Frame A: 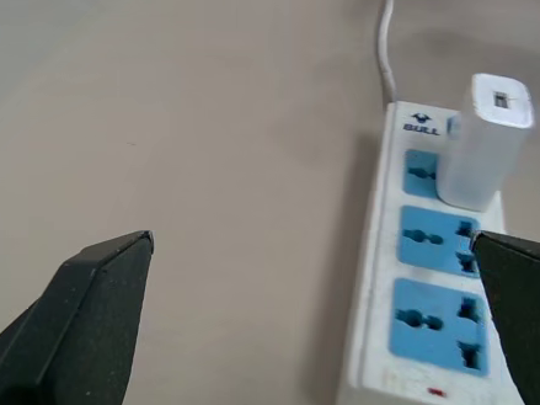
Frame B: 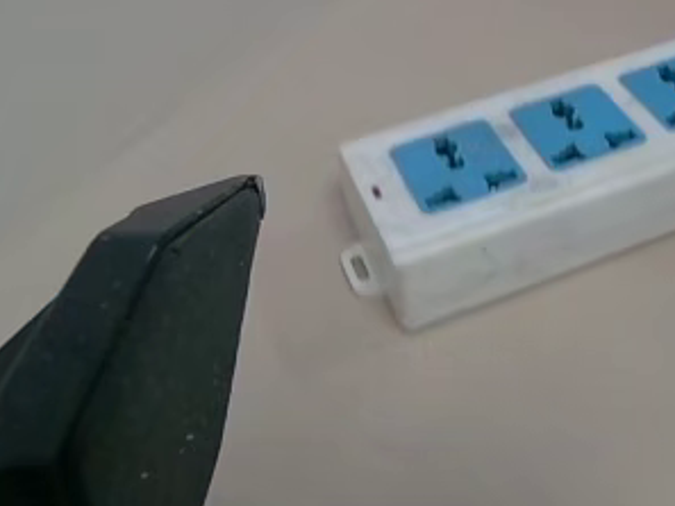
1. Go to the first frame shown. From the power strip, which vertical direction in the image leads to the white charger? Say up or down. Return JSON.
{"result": "up"}
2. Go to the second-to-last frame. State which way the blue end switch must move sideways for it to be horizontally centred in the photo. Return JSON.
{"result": "left"}
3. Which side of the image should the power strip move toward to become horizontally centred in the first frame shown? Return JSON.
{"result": "left"}
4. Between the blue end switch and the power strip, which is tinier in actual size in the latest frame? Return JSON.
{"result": "blue end switch"}
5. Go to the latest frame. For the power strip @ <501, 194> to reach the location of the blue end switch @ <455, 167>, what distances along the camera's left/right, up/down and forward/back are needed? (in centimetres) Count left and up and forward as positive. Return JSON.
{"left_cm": 1.3, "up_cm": 0.8, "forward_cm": 1.3}
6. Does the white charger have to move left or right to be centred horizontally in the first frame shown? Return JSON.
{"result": "left"}
